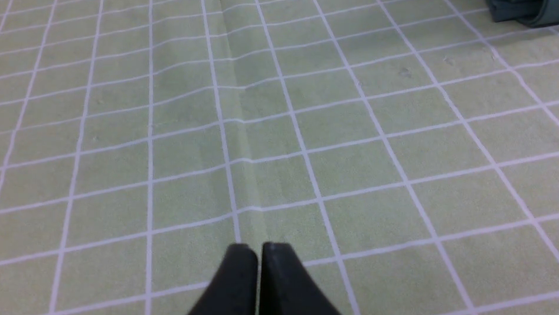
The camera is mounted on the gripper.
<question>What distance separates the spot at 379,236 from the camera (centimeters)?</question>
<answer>~26.8 cm</answer>
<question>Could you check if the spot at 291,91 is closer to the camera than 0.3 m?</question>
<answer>no</answer>
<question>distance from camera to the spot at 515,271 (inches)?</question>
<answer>~9.7 in</answer>
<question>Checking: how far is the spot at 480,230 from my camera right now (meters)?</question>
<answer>~0.265 m</answer>
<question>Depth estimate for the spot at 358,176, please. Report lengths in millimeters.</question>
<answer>~299 mm</answer>
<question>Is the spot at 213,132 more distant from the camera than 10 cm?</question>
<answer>yes</answer>
